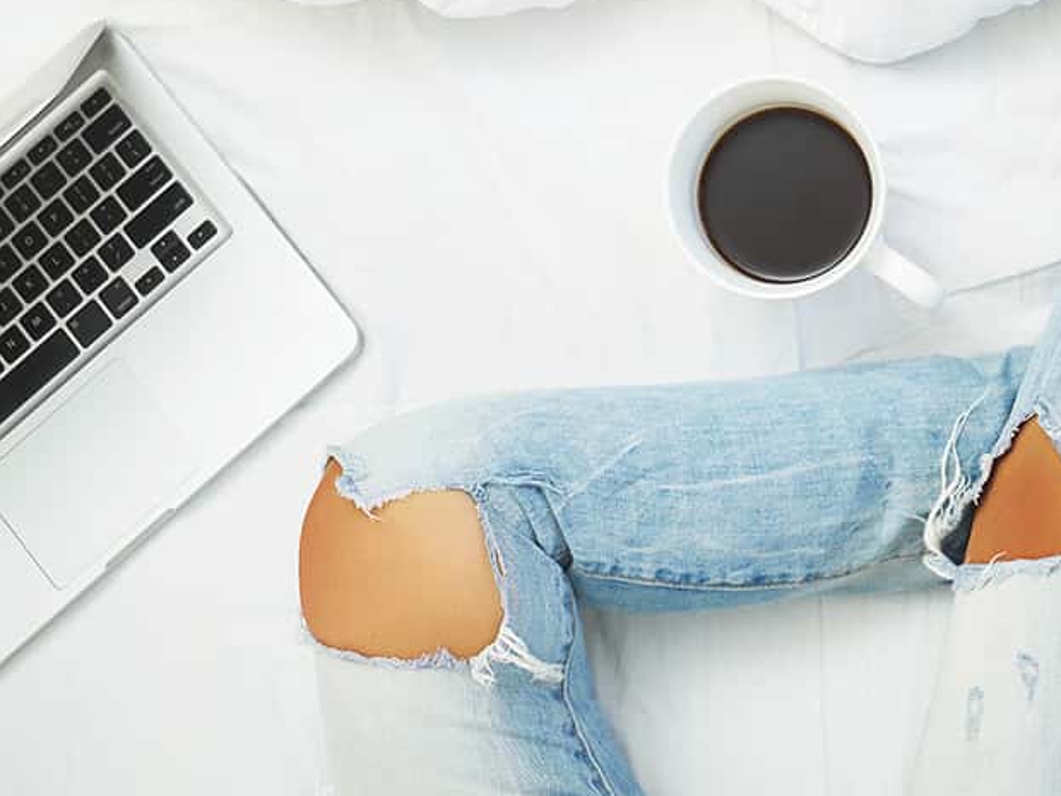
Operator: How long is the white coffee mug in reality?
Robot: around 141 mm
Operator: Measure how far the laptop trackpad seen at (89, 473) and the white coffee mug seen at (870, 235) are from each other.
Robot: around 400 mm
Operator: Tell me how far into the scene the laptop trackpad sits, measured from the camera.
Robot: around 952 mm
Operator: Before the grasp: does the laptop trackpad fit within a 44 mm grip aperture?
Robot: no
Operator: Ignore everything else; how wide is the white coffee mug?
Robot: around 99 mm
